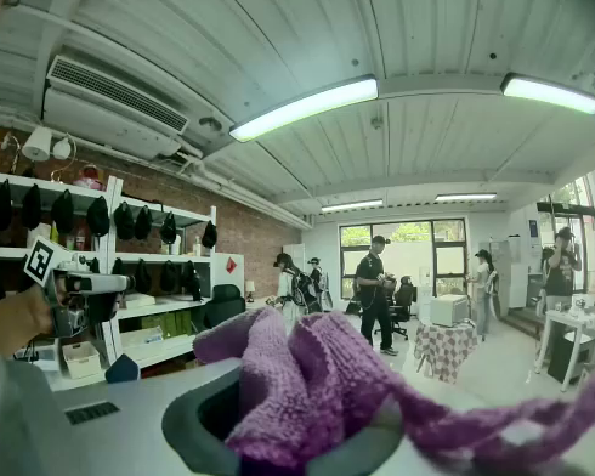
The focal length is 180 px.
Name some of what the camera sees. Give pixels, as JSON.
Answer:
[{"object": "purple cloth", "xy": [307, 372]}]

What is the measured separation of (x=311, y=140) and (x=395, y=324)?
376.4 centimetres

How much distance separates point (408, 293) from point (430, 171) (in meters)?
2.309

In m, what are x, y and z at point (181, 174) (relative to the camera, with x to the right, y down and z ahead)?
(-1.515, -0.882, 2.168)

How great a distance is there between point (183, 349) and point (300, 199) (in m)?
3.344

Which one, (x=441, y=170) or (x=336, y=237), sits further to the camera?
(x=336, y=237)

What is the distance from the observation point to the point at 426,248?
474.7 centimetres

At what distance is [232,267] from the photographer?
2.268 meters

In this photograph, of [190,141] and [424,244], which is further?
[424,244]

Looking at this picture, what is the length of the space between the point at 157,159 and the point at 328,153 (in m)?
2.336

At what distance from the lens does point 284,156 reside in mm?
2718

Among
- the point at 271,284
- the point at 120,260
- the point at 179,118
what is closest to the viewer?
the point at 120,260

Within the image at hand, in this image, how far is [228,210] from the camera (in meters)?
3.245

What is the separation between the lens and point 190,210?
8.094ft

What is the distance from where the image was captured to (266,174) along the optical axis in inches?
128.27

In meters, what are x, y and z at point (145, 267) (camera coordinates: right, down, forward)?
(-1.231, 0.214, 1.215)

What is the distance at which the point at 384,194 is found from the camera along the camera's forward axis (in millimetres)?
4231

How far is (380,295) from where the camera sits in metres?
2.516
